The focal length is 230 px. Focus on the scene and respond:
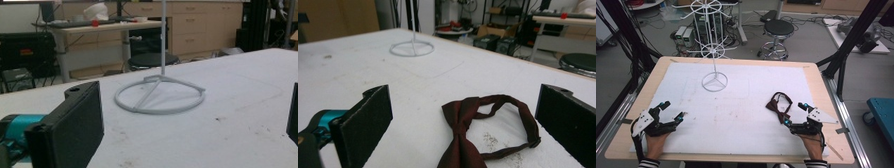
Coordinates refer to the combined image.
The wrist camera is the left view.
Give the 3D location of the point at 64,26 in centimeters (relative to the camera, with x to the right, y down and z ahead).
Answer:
(-52.1, -35.5, 149.4)

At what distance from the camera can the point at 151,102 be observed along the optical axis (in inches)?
13.37

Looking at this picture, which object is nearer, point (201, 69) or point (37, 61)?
point (201, 69)

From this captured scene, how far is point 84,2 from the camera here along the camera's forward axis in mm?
1776

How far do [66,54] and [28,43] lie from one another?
0.93 meters

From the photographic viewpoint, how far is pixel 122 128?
0.903ft

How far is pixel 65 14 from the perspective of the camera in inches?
75.89

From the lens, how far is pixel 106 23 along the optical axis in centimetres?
166.8

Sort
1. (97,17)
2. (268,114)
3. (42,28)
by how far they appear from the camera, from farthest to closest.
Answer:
(97,17) > (42,28) > (268,114)

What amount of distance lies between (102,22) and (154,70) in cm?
127.5

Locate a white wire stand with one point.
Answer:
(160, 96)

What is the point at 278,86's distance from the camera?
1.239 ft

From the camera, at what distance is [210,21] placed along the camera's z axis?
3199 mm

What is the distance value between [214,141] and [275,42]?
3.80 metres

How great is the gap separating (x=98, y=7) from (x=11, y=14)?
1.48 m

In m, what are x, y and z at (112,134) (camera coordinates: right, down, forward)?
(-0.040, 0.056, 0.263)

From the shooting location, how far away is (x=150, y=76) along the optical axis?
1.407 ft

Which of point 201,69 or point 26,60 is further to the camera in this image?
point 26,60
